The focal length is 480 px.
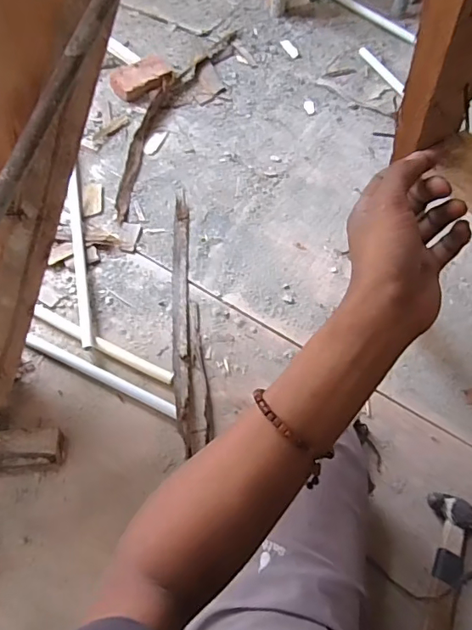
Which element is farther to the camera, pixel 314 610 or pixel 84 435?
pixel 84 435

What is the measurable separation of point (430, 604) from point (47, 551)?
1.899ft

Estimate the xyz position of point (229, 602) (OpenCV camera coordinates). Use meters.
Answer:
(-0.007, 0.293, 0.504)

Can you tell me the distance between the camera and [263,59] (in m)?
1.358

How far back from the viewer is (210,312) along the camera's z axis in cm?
96.2

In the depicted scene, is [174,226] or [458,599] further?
[174,226]

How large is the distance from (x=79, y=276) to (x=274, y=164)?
551mm

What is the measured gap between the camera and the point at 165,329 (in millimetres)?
937

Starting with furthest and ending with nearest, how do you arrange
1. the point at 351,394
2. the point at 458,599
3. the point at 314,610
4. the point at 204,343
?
the point at 204,343
the point at 458,599
the point at 314,610
the point at 351,394

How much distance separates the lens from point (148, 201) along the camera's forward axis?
1.094 meters

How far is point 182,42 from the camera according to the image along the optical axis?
138.4 cm

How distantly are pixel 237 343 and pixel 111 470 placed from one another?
32.2cm

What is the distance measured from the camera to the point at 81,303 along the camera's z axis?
924 millimetres

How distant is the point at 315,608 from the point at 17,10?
75.1 cm

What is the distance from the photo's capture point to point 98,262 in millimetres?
1002

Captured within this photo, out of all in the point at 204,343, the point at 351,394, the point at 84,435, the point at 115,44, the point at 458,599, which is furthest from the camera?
the point at 115,44

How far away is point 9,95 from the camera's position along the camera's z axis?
60.1 cm

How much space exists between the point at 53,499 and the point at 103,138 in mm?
848

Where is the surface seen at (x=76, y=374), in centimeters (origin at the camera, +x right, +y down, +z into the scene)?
(-29.5, 10.8, 88.5)

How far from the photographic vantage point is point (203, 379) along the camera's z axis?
890 mm

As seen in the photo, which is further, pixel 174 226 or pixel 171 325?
pixel 174 226

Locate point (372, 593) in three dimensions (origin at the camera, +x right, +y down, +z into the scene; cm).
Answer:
(20.5, 42.1, 75.3)

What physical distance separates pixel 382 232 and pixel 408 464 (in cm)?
65.1
